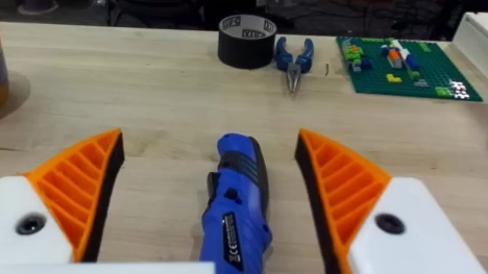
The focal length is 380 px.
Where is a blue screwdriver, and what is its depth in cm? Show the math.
Pixel: (236, 216)
Opposite edges: (201, 219), (267, 223)
Apparent size = √((267 - 201)² + (223 - 219)²) = 66 px
Actual size ≈ 5.3 cm
Depth = focal length · actual size / apparent size = 380 · 5.3 / 66 = 30.5 cm
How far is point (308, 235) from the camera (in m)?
0.340
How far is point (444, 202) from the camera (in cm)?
37.5
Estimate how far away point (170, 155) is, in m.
0.418
